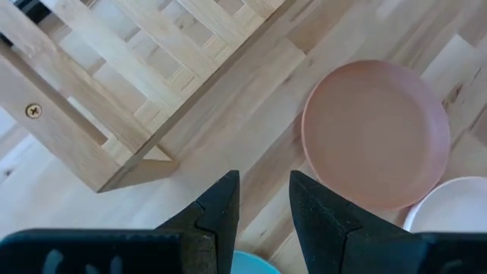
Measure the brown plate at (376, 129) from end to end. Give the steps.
Actual span ≈ 18.7 cm
Opposite edges: (375, 61), (375, 208)
Span in pixels = 208 - 61 = 147 px
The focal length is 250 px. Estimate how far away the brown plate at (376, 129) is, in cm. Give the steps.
Distance from the camera = focal length · actual span / span in pixels = 250 · 18.7 / 147 = 31.8 cm
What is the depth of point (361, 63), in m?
0.31
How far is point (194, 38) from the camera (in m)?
0.32
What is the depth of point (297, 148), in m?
0.31
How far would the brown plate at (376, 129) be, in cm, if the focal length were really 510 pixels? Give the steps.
Distance from the camera = focal length · actual span / span in pixels = 510 · 18.7 / 147 = 64.9 cm
